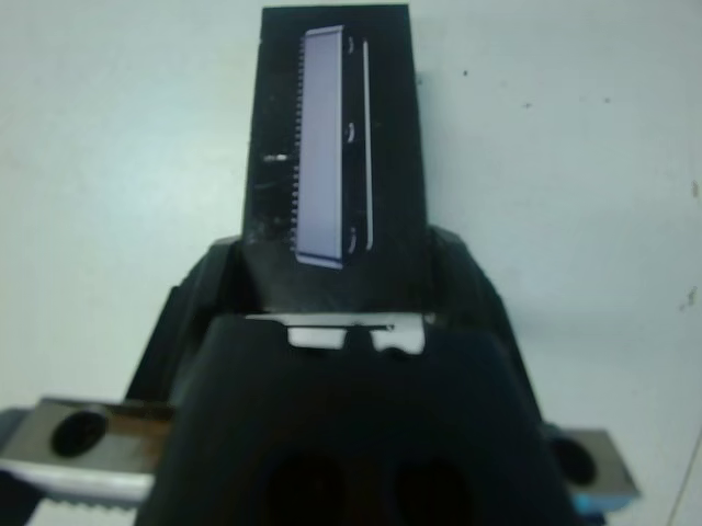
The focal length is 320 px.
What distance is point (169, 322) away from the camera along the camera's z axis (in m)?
0.076

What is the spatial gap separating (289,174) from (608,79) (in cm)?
15.8

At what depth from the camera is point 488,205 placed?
0.152m

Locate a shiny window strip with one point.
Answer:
(326, 144)

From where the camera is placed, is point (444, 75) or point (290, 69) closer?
point (290, 69)

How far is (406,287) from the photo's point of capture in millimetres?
94

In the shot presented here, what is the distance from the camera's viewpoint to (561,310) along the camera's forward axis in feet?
0.486

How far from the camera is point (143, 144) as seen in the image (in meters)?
0.160

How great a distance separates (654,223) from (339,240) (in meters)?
0.152

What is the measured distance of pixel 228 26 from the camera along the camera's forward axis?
0.517 ft

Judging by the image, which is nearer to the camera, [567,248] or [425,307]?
[425,307]

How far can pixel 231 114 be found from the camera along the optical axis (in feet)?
0.518

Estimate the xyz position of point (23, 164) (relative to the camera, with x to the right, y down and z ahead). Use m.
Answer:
(-0.161, -0.052, 0.163)

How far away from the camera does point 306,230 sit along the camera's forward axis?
0.100 metres

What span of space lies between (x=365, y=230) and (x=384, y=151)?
0.027 m

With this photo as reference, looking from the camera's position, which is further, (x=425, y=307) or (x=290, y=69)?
(x=290, y=69)

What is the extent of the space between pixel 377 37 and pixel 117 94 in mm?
133

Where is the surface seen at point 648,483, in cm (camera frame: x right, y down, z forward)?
(14.8, 10.3, 14.4)
